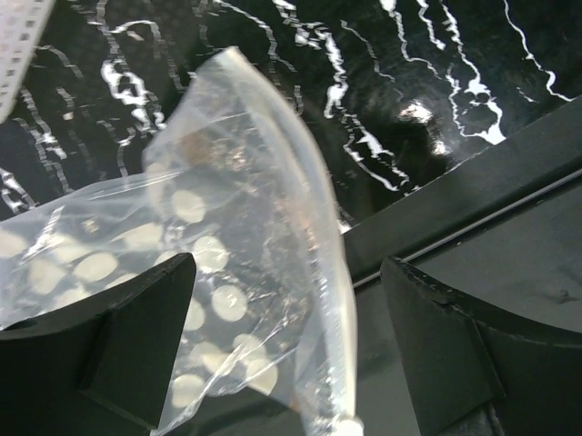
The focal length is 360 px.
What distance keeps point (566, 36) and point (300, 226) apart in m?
0.179

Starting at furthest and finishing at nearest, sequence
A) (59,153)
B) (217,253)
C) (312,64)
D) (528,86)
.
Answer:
(59,153)
(217,253)
(312,64)
(528,86)

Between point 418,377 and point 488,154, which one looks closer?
point 418,377

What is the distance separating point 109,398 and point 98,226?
0.815 ft

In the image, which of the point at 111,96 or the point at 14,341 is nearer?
the point at 14,341

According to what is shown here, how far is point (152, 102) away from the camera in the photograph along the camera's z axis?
0.263m

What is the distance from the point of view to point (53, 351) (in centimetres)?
6.1

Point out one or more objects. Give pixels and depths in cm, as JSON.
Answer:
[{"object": "zip-top bag", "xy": [227, 244], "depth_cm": 26.7}]

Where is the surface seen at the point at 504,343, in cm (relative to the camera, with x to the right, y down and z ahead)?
(3.9, 2.3, 6.5)

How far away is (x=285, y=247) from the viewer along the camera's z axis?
9.89 inches

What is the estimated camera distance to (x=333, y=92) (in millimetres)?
224

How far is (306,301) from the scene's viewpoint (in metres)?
0.250

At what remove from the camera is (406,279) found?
124 millimetres

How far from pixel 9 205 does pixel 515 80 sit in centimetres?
41.8

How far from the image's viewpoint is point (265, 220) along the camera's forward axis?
0.253 metres

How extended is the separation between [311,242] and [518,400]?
7.08 inches

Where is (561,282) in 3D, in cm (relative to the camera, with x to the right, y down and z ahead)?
(15.9, 3.6, 20.6)

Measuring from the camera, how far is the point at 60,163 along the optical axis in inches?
11.88
